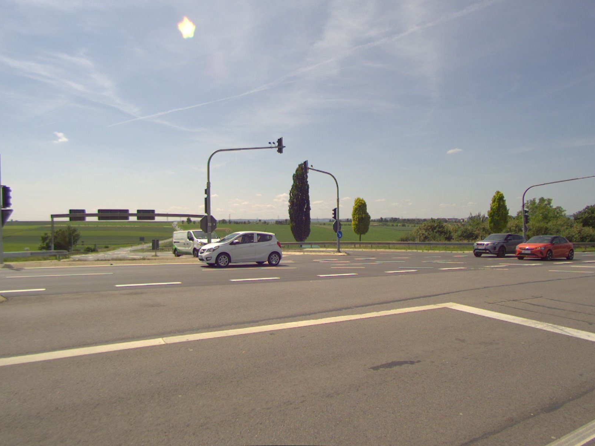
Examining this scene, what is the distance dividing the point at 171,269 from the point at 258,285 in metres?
4.84

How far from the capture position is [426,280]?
10429mm

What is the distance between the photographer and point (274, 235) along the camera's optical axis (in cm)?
1769

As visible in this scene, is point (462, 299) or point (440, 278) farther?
point (440, 278)

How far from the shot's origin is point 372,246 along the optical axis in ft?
125

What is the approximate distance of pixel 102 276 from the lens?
33.9 feet

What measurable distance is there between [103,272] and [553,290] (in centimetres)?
1263

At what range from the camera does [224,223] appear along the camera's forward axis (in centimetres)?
5858

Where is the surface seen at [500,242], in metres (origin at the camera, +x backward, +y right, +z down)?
(-25.28, 13.79, 1.30)

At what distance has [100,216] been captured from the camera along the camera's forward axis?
196 feet

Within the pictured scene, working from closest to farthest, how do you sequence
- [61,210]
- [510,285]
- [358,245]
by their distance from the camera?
[510,285] → [358,245] → [61,210]

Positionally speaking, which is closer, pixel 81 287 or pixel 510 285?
pixel 81 287

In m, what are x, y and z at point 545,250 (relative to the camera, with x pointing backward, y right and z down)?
(-22.05, 14.64, 1.56)

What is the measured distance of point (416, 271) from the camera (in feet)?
41.4

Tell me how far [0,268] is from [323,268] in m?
11.5

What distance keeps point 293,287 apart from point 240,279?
202 centimetres

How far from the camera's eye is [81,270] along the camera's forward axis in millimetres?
12175

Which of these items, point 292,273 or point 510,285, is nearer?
point 510,285

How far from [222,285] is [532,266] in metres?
13.2

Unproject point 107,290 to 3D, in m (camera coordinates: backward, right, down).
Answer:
(-7.83, -4.14, 1.40)

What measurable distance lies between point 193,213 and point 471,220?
4606 cm

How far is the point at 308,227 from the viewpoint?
51.3 m

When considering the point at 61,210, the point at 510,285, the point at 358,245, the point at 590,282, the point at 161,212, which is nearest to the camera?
the point at 510,285
